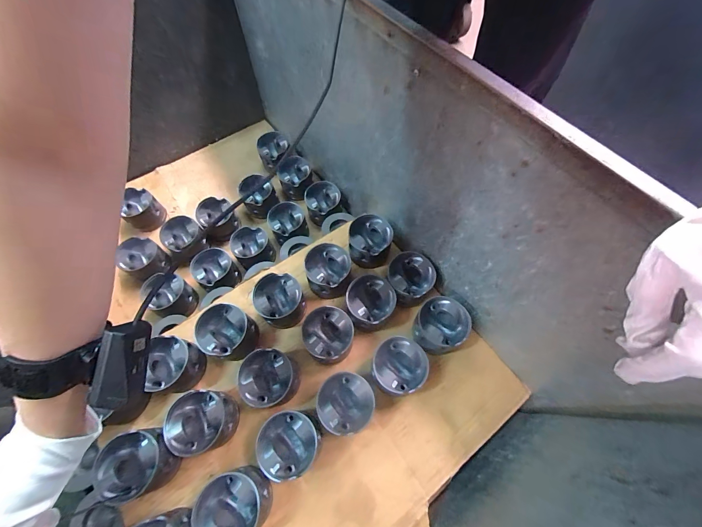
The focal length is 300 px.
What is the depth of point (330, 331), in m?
0.501
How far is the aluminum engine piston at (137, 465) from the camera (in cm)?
44.3
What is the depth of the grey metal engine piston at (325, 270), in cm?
59.4
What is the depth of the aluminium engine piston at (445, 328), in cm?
54.1
